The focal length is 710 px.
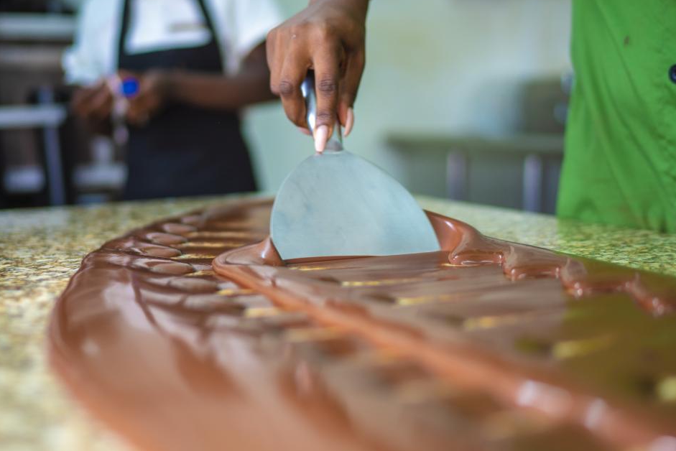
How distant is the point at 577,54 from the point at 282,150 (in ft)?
8.46

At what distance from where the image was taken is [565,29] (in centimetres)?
400

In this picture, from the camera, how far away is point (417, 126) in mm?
4424

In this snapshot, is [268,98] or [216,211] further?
[268,98]

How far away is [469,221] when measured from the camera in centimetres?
128

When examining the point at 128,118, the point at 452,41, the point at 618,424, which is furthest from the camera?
the point at 452,41

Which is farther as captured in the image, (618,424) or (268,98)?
(268,98)

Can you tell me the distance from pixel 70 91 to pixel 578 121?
81.5 inches

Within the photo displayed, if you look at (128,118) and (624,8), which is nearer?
(624,8)

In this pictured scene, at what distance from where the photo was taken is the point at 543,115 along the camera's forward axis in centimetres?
397

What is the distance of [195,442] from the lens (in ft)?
1.32

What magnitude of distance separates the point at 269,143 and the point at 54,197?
4.16 ft

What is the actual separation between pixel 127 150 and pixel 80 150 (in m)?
0.82

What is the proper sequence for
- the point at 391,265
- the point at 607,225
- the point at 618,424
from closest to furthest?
the point at 618,424 < the point at 391,265 < the point at 607,225

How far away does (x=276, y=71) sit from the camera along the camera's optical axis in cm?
106

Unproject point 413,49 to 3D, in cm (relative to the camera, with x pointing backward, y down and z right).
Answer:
(-434, -106, 46)

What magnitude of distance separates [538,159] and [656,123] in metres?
2.04

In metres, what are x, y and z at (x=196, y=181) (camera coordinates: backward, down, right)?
(-2.36, -0.14, -0.47)

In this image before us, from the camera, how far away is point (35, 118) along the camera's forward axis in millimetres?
2757

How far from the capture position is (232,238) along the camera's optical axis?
1.06 meters

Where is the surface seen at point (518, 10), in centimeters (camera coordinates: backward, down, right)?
(-430, -128, 108)

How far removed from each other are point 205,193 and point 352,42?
1412 millimetres

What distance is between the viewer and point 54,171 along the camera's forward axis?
2882mm
